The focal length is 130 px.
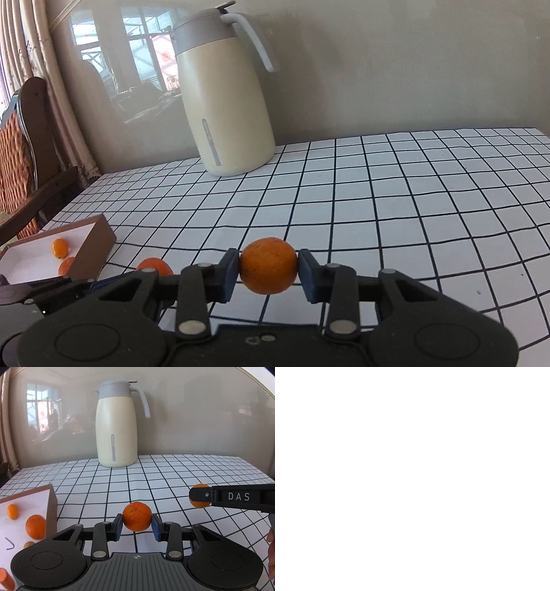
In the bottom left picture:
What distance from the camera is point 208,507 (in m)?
0.226

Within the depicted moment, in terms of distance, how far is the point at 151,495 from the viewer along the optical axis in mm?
266

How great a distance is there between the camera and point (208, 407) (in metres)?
0.425

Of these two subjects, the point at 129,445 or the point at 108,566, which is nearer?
the point at 108,566

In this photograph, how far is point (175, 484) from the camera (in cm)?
30.1

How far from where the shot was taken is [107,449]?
351 mm

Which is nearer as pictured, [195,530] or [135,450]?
[195,530]

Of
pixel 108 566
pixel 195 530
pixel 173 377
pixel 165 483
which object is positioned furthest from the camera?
pixel 173 377

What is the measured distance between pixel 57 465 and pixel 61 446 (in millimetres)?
93

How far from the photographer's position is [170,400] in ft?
1.343

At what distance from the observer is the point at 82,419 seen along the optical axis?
16.29 inches

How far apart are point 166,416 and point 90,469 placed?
1.130ft

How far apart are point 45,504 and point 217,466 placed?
53.4 centimetres

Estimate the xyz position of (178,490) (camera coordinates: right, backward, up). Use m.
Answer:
(0.093, -0.280, -0.010)

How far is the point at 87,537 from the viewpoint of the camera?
0.289 feet

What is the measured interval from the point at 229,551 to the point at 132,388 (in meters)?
0.411

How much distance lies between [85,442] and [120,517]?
0.432m

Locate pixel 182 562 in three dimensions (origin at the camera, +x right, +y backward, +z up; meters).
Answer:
(0.023, -0.054, -0.039)

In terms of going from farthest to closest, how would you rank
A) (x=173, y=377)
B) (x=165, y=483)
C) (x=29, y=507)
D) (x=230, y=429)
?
(x=230, y=429), (x=173, y=377), (x=165, y=483), (x=29, y=507)

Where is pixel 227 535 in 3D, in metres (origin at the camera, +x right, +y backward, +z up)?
(0.150, -0.164, -0.081)

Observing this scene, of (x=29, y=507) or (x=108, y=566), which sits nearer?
(x=108, y=566)

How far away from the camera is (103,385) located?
273 mm

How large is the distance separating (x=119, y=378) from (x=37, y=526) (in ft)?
1.673
